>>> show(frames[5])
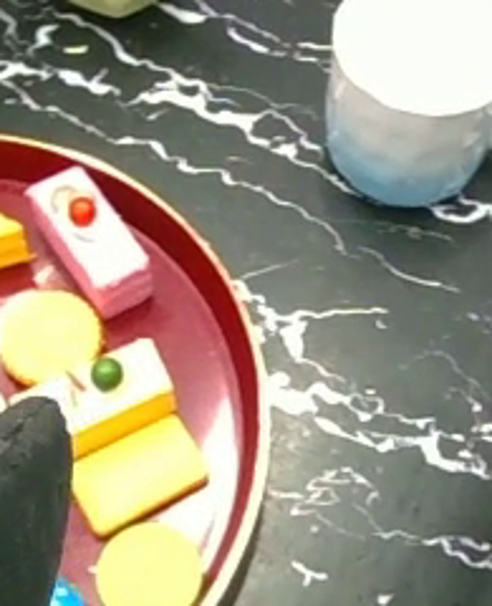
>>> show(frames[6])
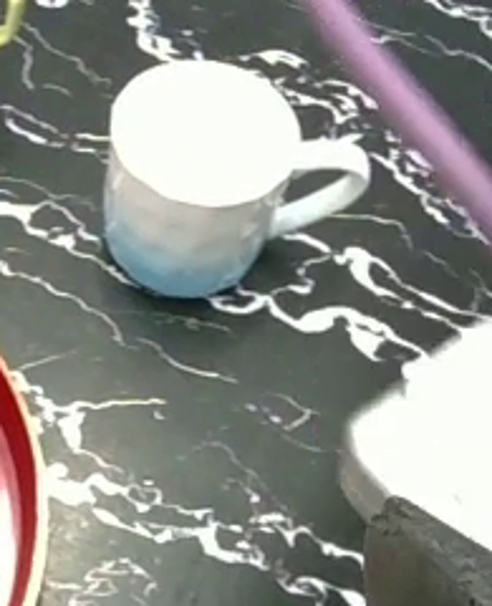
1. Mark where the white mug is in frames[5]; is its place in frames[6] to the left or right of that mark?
Left
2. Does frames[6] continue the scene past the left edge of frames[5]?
No
